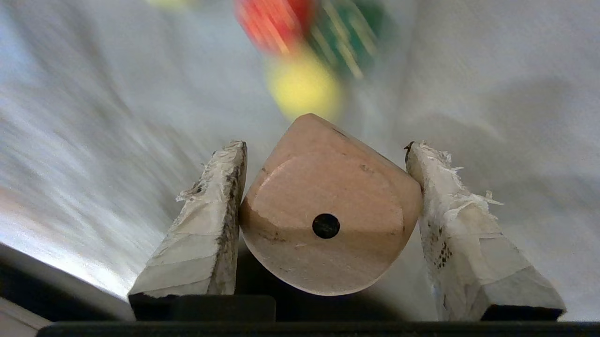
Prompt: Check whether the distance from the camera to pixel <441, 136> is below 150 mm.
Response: No.

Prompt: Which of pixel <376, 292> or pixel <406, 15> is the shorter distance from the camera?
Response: Pixel <406, 15>, it seems.

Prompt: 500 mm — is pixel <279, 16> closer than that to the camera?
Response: Yes.

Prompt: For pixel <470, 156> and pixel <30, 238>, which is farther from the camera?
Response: Pixel <30, 238> is farther.

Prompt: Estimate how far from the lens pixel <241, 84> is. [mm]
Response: Somewhere near 351 mm.

